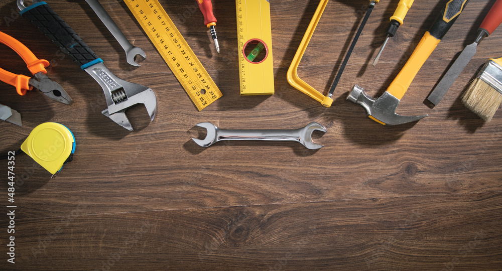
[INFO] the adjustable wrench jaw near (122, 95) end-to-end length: 10.3 centimeters
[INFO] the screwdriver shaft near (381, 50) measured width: 0.4 centimeters
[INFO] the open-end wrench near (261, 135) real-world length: 16.4 centimeters
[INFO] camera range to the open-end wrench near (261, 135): 35.6 centimeters
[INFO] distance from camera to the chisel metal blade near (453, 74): 36.5 centimeters
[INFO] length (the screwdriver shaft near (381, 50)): 4.2 centimeters
